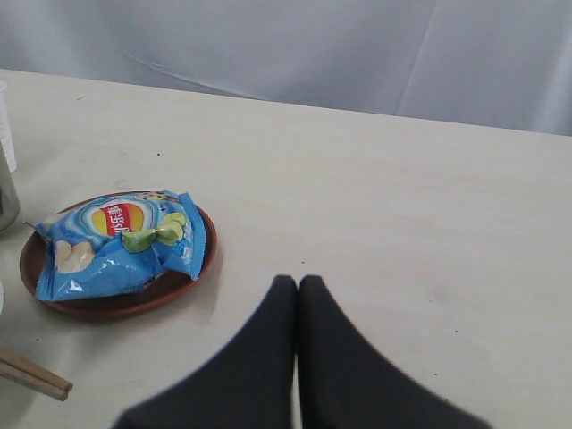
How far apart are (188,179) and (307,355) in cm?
42.0

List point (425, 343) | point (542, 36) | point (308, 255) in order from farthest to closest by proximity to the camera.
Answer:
point (542, 36) > point (308, 255) > point (425, 343)

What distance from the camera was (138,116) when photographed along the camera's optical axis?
61.1cm

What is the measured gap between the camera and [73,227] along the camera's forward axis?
0.32m

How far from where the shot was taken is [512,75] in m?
0.82

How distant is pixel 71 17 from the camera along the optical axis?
2.788ft

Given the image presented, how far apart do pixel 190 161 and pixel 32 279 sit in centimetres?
22.8

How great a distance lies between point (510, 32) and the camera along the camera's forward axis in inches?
30.74

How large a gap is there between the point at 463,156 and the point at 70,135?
0.50m

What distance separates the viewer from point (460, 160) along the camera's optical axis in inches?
22.45

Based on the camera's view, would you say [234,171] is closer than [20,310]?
No

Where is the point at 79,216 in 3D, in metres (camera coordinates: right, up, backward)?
(-0.152, -0.015, -0.329)

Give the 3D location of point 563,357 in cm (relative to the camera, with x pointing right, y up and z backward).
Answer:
(20.5, -11.8, -32.7)

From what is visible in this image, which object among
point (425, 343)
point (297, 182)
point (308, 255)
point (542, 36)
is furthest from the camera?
point (542, 36)

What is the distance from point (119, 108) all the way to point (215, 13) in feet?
1.08

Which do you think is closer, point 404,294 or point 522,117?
point 404,294

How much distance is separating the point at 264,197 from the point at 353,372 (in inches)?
15.83

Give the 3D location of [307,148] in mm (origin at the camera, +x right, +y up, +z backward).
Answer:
(28, 62, -568)

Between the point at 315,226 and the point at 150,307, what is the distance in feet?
0.58

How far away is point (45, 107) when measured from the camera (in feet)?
2.01

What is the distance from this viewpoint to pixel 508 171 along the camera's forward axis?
55.4cm

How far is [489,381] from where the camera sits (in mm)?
307

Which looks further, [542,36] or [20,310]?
[542,36]
